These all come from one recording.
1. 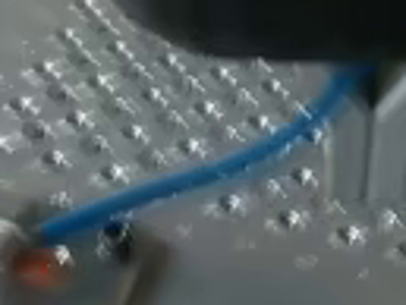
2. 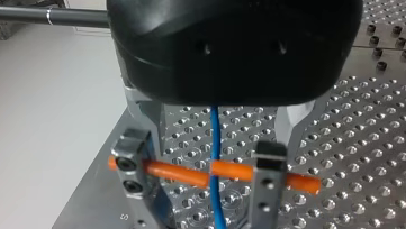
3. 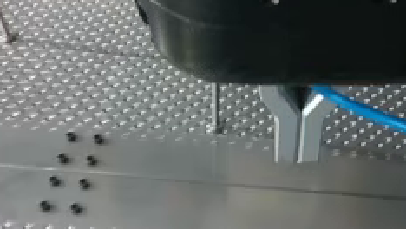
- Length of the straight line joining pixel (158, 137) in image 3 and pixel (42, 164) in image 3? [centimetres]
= 12.5
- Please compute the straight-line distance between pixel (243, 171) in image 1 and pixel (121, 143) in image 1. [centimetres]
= 4.3
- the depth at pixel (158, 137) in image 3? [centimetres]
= 60.6
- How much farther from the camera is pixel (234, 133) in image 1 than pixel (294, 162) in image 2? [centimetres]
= 5.7
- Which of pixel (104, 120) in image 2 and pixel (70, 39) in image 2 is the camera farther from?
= pixel (70, 39) in image 2
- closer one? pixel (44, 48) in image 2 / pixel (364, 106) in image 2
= pixel (364, 106) in image 2
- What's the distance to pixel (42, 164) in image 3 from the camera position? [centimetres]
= 58.3
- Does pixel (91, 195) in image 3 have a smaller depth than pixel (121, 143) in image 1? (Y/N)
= N.
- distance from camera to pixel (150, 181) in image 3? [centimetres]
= 56.7
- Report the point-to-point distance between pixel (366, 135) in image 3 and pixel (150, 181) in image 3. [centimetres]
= 25.5
